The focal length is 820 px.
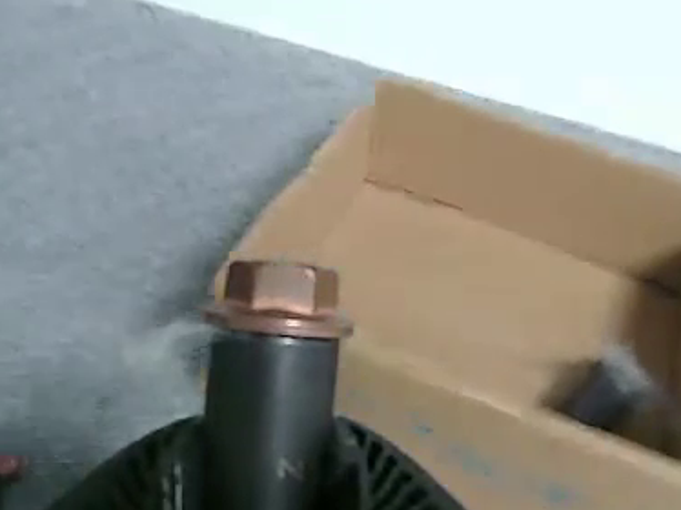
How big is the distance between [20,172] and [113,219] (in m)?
0.051

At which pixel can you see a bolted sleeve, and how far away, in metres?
(266, 390), 0.109 metres

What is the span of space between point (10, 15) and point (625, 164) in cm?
34.4

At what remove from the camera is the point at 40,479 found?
0.238 m

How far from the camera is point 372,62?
477mm

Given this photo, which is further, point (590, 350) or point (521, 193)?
point (521, 193)

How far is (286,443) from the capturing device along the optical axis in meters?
0.109

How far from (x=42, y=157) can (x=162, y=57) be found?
0.389 feet

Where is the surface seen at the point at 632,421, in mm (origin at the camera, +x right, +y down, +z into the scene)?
(97, 56, 277)

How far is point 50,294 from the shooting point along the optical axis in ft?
0.979

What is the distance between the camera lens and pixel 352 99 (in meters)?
0.451

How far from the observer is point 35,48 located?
442mm

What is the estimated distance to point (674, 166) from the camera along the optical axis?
1.473 ft

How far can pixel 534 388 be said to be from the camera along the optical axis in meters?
0.298

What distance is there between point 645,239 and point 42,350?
24.2 cm

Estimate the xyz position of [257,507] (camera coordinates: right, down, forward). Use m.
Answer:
(-0.011, 0.033, 0.107)

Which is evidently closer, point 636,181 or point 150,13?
point 636,181
